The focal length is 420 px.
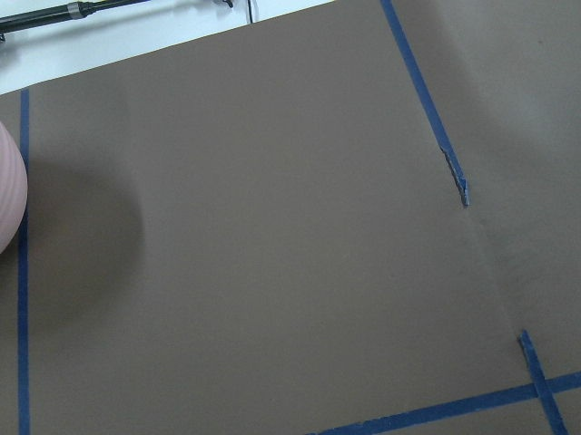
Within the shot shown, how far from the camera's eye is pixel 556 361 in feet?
1.01

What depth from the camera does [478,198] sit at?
354 mm

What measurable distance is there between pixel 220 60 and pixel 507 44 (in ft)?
0.92

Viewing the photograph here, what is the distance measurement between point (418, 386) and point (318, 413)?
0.253ft

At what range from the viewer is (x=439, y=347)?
321mm

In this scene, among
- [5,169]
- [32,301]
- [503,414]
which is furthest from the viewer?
[32,301]

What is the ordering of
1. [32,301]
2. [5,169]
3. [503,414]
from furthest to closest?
[32,301]
[5,169]
[503,414]

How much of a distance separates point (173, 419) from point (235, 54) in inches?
13.63

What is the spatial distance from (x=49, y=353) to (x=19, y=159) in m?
0.17

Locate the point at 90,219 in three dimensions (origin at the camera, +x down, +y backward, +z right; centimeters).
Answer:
(0.0, -39.7, -18.9)

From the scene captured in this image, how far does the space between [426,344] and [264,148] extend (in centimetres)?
22.0

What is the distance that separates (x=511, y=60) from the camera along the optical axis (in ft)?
1.29

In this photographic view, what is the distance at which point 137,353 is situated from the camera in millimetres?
350

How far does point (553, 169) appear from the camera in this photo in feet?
1.16

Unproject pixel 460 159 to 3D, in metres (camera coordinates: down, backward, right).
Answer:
(-0.052, -0.367, 0.148)

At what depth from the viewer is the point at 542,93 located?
37.7 centimetres

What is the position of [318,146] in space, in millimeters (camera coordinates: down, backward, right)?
(-68, -390, 25)

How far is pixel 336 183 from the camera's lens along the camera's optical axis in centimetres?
37.6

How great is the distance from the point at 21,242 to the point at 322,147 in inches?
11.75

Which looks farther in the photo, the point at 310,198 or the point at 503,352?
the point at 310,198

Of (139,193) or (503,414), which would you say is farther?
(139,193)

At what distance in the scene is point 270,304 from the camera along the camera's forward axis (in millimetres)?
349
